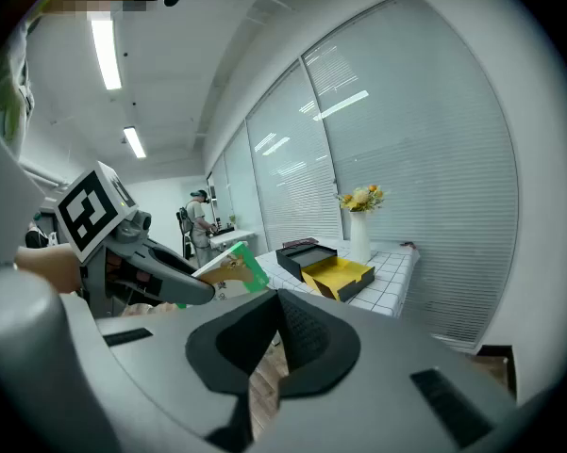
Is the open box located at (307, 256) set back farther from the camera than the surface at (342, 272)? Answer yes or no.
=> Yes
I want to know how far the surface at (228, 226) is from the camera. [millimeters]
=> Around 2752 mm
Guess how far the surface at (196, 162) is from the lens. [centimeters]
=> Around 380.1 cm
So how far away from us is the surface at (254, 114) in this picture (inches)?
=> Around 60.7 in
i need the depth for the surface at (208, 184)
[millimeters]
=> Around 3863 mm
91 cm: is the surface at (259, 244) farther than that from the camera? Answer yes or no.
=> Yes
